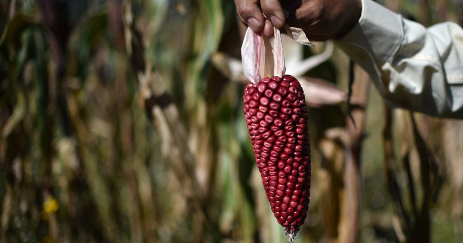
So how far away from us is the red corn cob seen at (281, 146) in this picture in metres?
0.608

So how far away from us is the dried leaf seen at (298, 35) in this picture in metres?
0.637

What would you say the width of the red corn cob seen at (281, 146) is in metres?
0.056

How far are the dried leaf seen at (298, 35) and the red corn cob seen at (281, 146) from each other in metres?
0.122

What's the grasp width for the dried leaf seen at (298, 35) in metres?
0.013

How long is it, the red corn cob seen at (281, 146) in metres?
0.165

